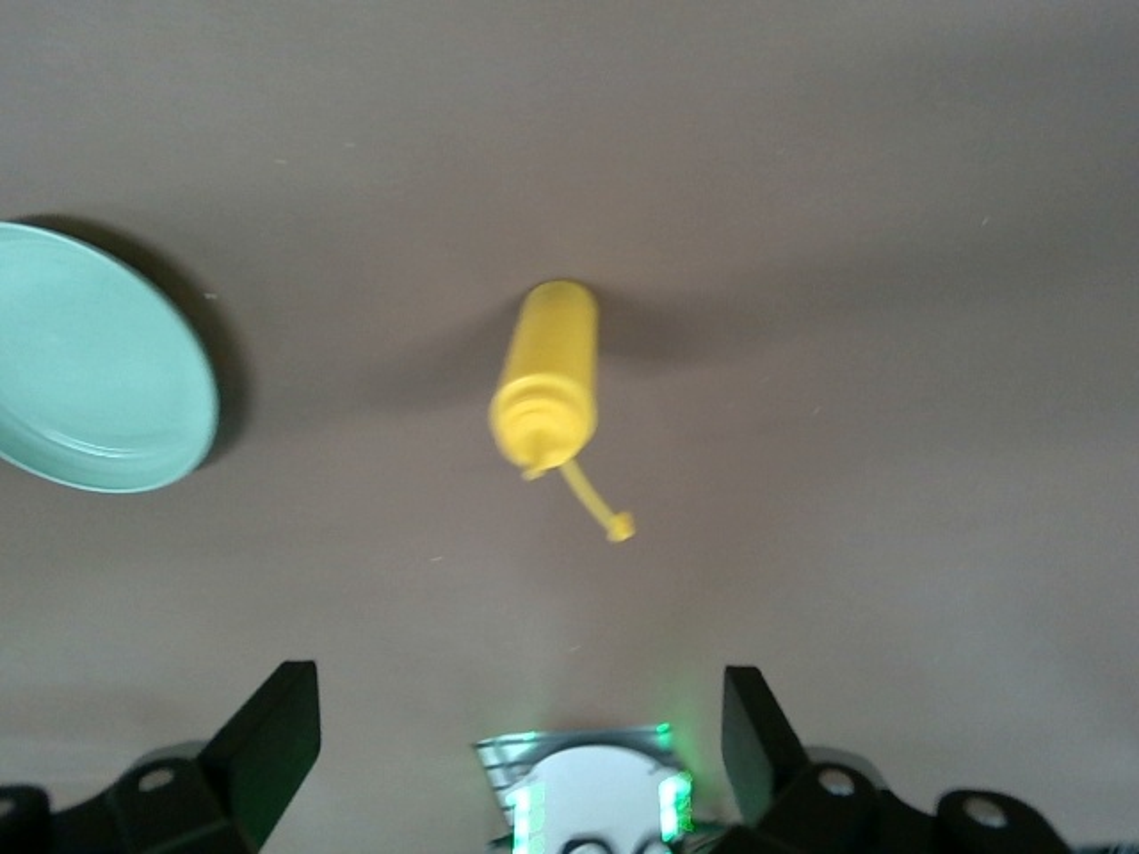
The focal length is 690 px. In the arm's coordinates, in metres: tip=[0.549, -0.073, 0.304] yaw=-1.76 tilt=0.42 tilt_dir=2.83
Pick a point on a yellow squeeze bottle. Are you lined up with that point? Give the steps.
Yellow squeeze bottle: at (543, 408)
Spot straight below the gripper: (574, 277)
Offset right in the image ≈ -0.009 m
Offset up in the image ≈ -0.015 m
Image right, in the arm's axes = (cos(yaw), sin(yaw)) = (cos(-1.76), sin(-1.76)) = (-0.188, -0.982)
Image up, in the arm's axes = (-sin(yaw), cos(yaw)) = (0.982, -0.188)
Move = offset right × image right + offset up × image up = -0.009 × (-0.188, -0.982) + (-0.015) × (0.982, -0.188) = (-0.013, 0.012) m
Goal = tip + move = (0.549, -0.073) + (-0.013, 0.012) = (0.536, -0.061) m
Distance to move = √((-0.013)² + 0.012²) = 0.018 m
Lined up (within 0.02 m)? 0.018 < 0.02, so yes
